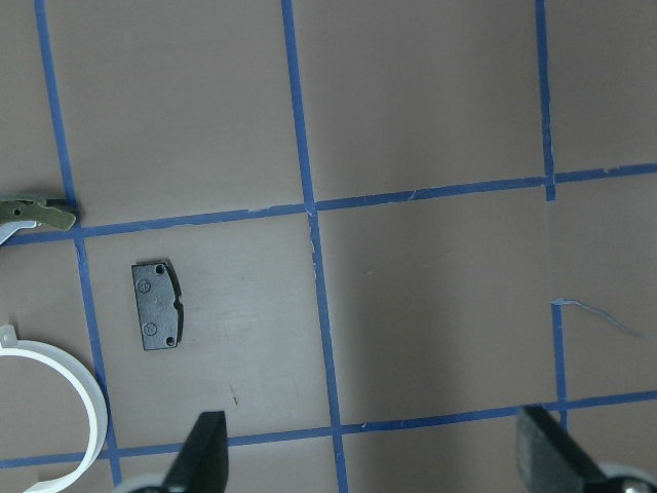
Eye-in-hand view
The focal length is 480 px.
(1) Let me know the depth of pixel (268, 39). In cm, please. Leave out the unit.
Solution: 46.6
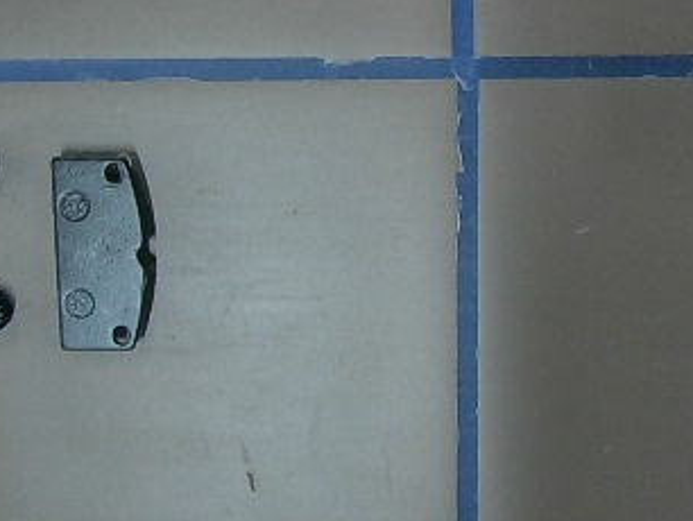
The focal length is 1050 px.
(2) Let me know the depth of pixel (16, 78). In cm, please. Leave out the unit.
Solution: 48.7
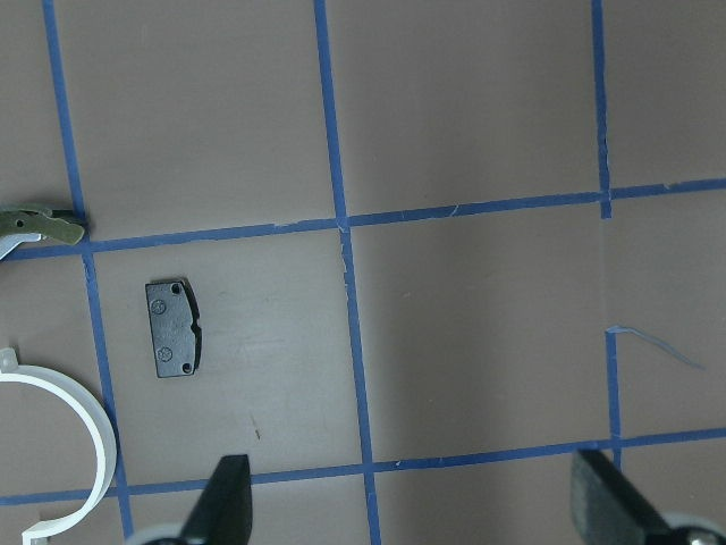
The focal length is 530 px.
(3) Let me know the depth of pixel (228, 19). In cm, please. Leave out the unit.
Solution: 46.7
